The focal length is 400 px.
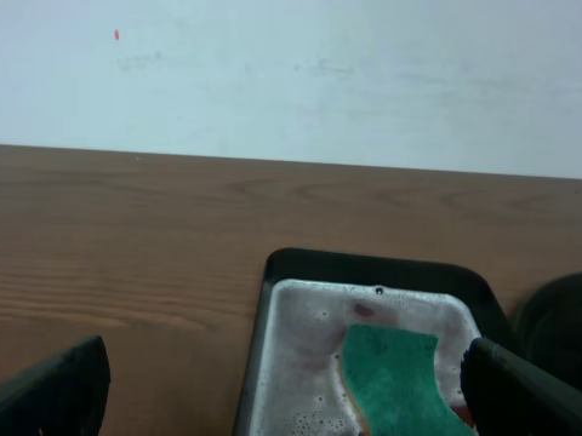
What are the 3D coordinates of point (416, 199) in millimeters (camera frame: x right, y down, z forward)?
(170, -26, 537)

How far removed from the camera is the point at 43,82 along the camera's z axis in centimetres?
51.7

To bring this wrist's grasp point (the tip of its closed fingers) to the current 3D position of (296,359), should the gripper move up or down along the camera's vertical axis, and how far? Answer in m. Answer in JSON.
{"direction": "down", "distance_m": 0.067}

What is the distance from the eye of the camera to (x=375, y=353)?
26.5cm

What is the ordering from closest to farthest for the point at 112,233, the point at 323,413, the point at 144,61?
the point at 323,413
the point at 112,233
the point at 144,61

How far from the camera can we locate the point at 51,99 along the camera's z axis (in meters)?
0.529

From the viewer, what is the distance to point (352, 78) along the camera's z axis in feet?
1.775

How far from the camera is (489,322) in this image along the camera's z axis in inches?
12.48

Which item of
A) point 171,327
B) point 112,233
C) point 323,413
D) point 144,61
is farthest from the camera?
point 144,61

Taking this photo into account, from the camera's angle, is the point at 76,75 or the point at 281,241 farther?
the point at 76,75

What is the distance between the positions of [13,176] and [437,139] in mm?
590

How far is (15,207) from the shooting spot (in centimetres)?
43.7

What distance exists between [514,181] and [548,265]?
233mm

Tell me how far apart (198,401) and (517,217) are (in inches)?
18.01

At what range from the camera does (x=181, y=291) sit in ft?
1.134

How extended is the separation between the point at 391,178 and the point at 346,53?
0.613 feet

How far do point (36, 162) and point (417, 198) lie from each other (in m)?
0.526

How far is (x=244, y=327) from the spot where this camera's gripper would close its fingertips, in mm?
230

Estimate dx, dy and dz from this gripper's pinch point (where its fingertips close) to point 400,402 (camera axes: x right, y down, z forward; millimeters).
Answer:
(68, 78, 142)

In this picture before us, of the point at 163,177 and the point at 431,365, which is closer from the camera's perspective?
the point at 431,365

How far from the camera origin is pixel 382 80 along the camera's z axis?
1.792 ft

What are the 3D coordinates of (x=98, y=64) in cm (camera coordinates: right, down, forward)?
(-25.1, -20.0, 50.8)

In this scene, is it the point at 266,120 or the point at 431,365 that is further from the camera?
the point at 266,120

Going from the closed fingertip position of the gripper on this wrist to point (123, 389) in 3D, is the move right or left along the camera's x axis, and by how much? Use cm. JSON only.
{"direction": "left", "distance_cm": 11.0}

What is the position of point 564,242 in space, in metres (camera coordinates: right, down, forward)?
(0.326, 0.030, 0.469)

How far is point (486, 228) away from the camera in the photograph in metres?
0.484

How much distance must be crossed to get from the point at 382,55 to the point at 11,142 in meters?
0.539
